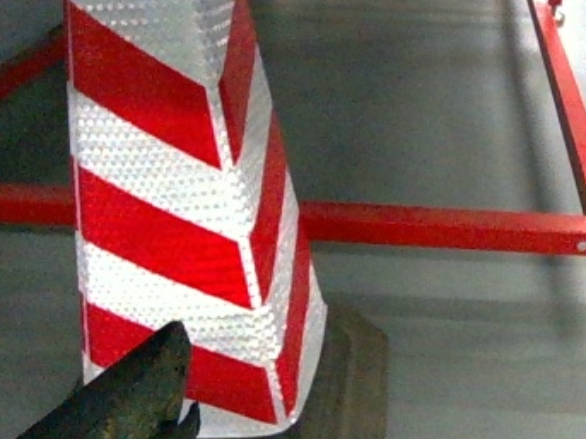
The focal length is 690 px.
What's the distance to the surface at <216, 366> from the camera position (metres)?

Roughly 0.624 m.

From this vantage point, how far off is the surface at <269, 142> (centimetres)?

Roughly 61.1 cm.

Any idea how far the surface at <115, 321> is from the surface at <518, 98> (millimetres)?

Roughly 1106 mm.

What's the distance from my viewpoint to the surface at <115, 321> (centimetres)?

Roughly 61.4 cm.

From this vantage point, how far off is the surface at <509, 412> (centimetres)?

Roughly 75.9 cm.

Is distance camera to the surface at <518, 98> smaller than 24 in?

No.

